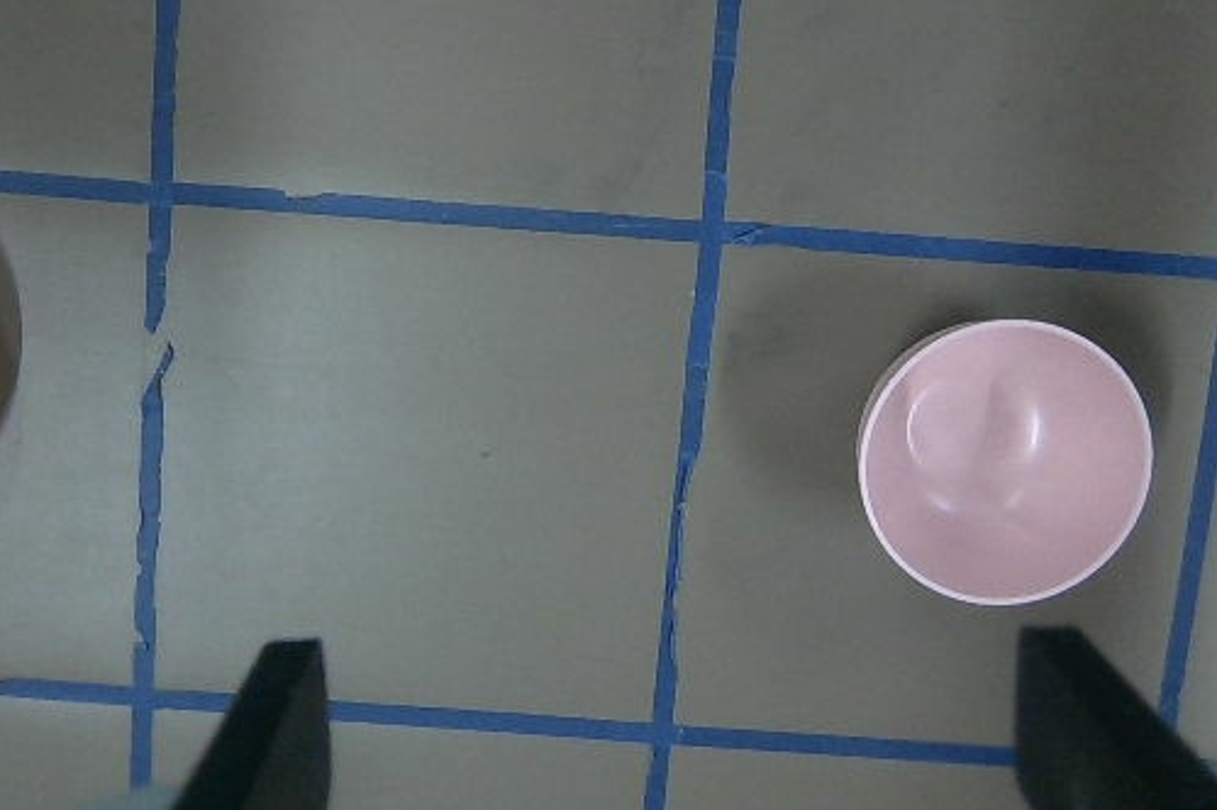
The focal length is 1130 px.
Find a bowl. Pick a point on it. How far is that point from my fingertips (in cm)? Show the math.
Where the fingertips would meet: at (664, 660), depth ≈ 16.0 cm
Bowl: at (1006, 455), depth ≈ 51.2 cm
Ahead = object depth - fingertip depth = 51.2 - 16.0 = 35.2 cm
Right of the fingertips ≈ 18.1 cm
Down from the fingertips ≈ 3.4 cm
Straight-line distance = √(ahead² + right² + down²) = √(35.2² + 18.1² + 3.4²) = 39.7 cm
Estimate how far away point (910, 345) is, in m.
0.510
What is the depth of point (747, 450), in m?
0.514
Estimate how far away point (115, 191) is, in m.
0.496
